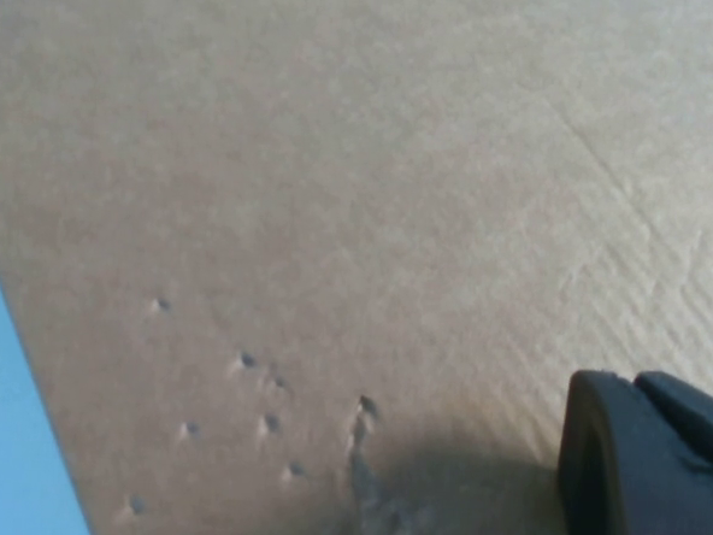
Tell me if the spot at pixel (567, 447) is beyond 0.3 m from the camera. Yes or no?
No
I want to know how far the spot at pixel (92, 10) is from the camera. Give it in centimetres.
16.3 cm
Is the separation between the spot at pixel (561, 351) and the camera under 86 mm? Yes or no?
No
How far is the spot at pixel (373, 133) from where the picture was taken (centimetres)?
15.8 cm
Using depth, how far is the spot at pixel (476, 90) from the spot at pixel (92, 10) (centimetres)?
8.7 cm
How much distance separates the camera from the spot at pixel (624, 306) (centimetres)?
14.7 cm
